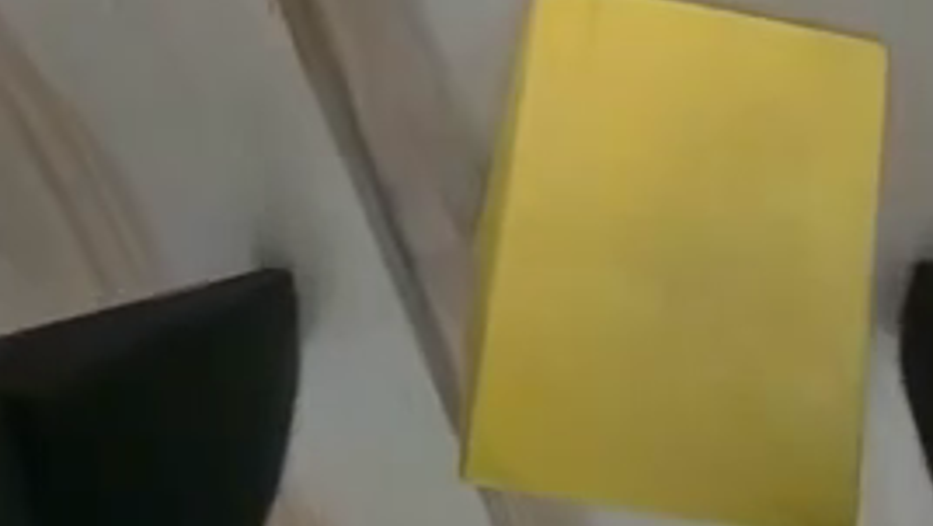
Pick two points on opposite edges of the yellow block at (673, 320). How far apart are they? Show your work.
Physical size: about 4.0 cm
Endpoints: (655, 509), (705, 10)
Size in the image = sqrt((705 - 655)^2 + (509 - 10)^2) = 501 px
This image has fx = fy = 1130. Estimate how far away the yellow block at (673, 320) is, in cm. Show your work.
Depth = focal length * physical size / size in the image = 1130 * 4.0 / 501 = 9.0 cm
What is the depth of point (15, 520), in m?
0.063
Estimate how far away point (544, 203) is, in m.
0.090
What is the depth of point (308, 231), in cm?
10.9
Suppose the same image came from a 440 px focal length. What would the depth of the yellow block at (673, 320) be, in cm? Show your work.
Depth = focal length * physical size / size in the image = 440 * 4.0 / 501 = 3.5 cm
